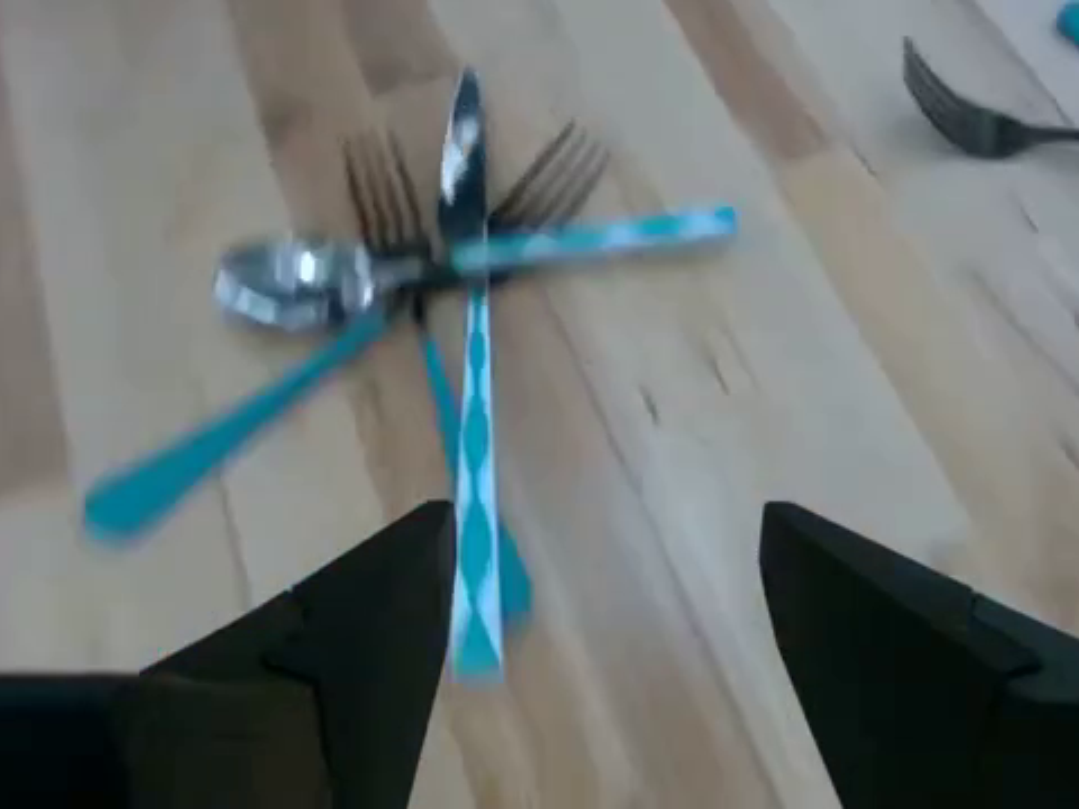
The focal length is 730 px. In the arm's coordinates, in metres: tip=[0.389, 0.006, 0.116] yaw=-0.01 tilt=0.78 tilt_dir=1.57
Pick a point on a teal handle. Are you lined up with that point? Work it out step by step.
Teal handle: at (133, 497)
Where the gripper would land if lowered straight down: (583, 631)
Error right in the image: about -0.140 m
Error up in the image: about 0.039 m
Image right, in the arm's axes = (cos(yaw), sin(yaw)) = (cos(-0.01), sin(-0.01)) = (1.000, -0.010)
Image up, in the arm's axes = (-sin(yaw), cos(yaw)) = (0.010, 1.000)
Move = error right * image right + error up * image up = -0.140 * (1.000, -0.010) + 0.039 * (0.010, 1.000) = (-0.140, 0.040) m
Target = tip + move = (0.389, 0.006) + (-0.140, 0.040) = (0.249, 0.046) m
Distance to move = sqrt((-0.140)^2 + 0.040^2) = 0.146 m
Lined up (within 0.02 m)? 0.146 >= 0.02, so no
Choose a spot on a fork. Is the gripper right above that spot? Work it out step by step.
Fork: at (992, 135)
Where the gripper would land if lowered straight down: (583, 631)
Error right in the image: about 0.165 m
Error up in the image: about 0.189 m
Image right, in the arm's axes = (cos(yaw), sin(yaw)) = (cos(-0.01), sin(-0.01)) = (1.000, -0.010)
Image up, in the arm's axes = (-sin(yaw), cos(yaw)) = (0.010, 1.000)
Move = error right * image right + error up * image up = 0.165 * (1.000, -0.010) + 0.189 * (0.010, 1.000) = (0.167, 0.187) m
Target = tip + move = (0.389, 0.006) + (0.167, 0.187) = (0.556, 0.193) m
Distance to move = sqrt(0.167^2 + 0.187^2) = 0.251 m
Lined up (within 0.02 m)? 0.251 >= 0.02, so no
